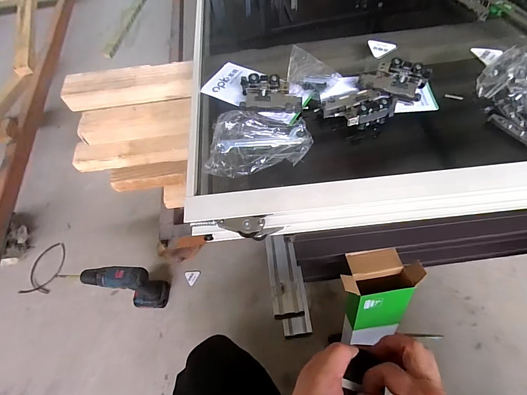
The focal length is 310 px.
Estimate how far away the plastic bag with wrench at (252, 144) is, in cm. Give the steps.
Opposite edges: (213, 132), (312, 144)
Actual span across the view: about 12.9 cm
Apparent span = sqrt((312 - 213)^2 + (144 - 132)^2) = 100 px
Depth = focal length * actual span / apparent span = 310 * 12.9 / 100 = 40.0 cm
